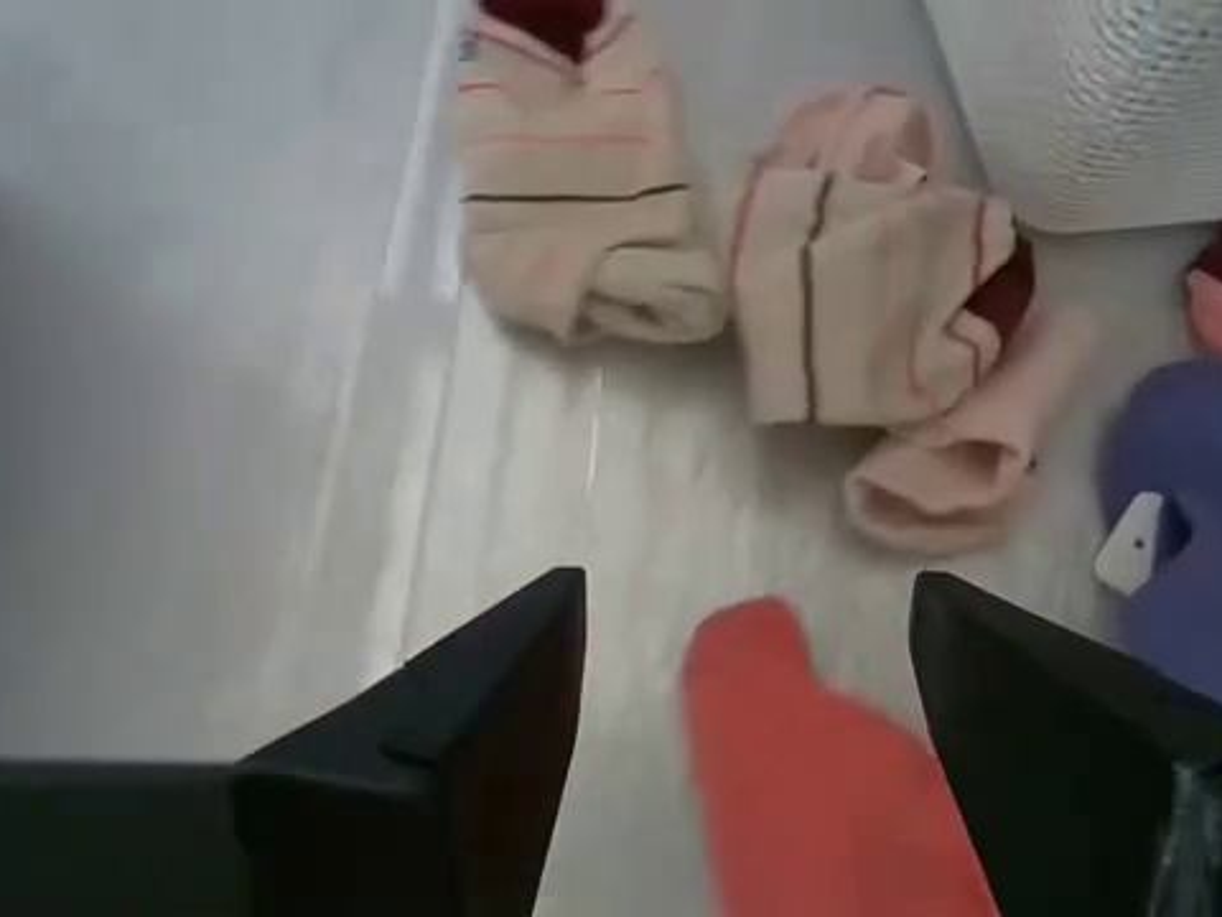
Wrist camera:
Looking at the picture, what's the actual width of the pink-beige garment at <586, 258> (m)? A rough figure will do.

0.07

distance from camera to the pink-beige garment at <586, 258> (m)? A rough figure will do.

0.24

